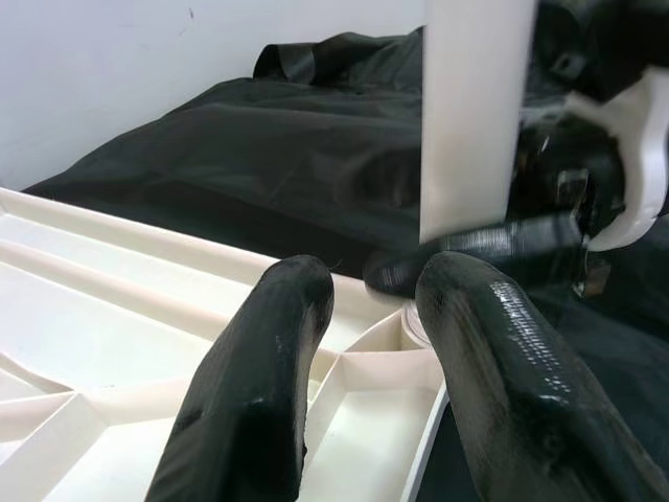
The Euclidean distance from the leg @ x=475, y=115 to point x=32, y=227 measures 36.7 cm.
The camera sees the leg @ x=475, y=115 at a depth of 15.9 cm.
From the look of it, point x=114, y=306 is 27.5 cm from the camera.
From the viewpoint of this photo, point x=282, y=293 is 7.6 cm away.
Of point x=32, y=227 and point x=372, y=394, the one sitting further away is point x=32, y=227.
